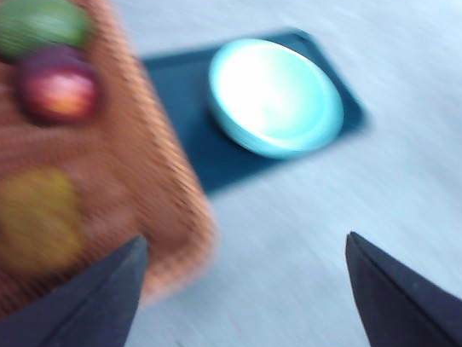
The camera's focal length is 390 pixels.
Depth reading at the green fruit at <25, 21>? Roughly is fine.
Approximately 30 cm
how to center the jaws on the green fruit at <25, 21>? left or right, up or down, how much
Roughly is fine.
Left: 17 cm / up: 6 cm
